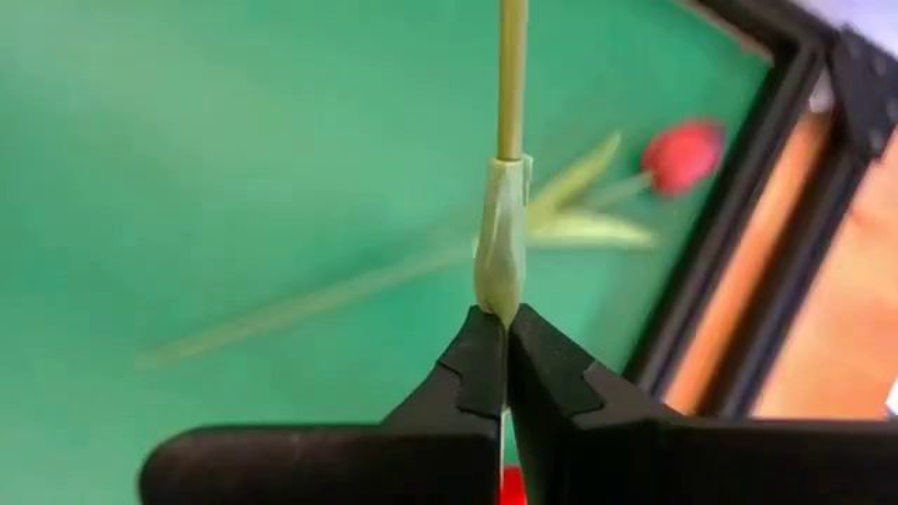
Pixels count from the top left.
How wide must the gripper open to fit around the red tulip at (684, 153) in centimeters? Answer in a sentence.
The breadth of the red tulip at (684, 153) is about 3 cm.

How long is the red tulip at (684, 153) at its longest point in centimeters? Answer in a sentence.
End to end, the red tulip at (684, 153) spans about 5 cm.

